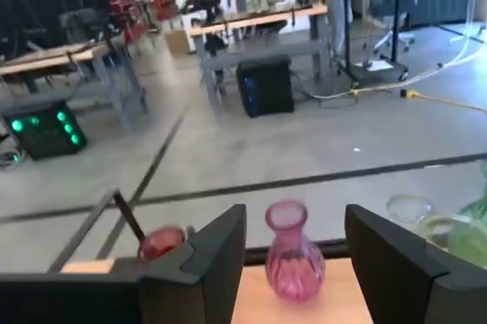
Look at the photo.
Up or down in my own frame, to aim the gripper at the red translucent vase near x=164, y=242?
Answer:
down
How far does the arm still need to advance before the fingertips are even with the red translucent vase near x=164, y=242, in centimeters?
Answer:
approximately 12.5 centimeters
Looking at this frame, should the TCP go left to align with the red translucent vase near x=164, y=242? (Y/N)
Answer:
Y
